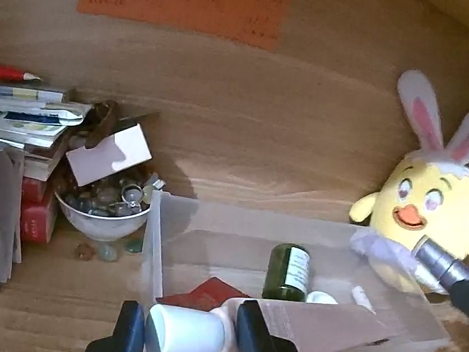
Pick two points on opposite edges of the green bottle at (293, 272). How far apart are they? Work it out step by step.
Actual span ≈ 4.0 cm
Edge pixels: (267, 270), (309, 274)
Span in the image = sqrt((309 - 267)^2 + (274 - 270)^2) = 42 px
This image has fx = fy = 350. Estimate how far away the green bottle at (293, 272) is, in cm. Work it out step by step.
Depth = focal length * actual span / span in the image = 350 * 4.0 / 42 = 33.3 cm
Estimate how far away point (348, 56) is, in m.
0.34
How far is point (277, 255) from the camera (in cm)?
32.3
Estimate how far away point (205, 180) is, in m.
0.41
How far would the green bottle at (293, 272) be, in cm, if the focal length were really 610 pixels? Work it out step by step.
Depth = focal length * actual span / span in the image = 610 * 4.0 / 42 = 58.1 cm
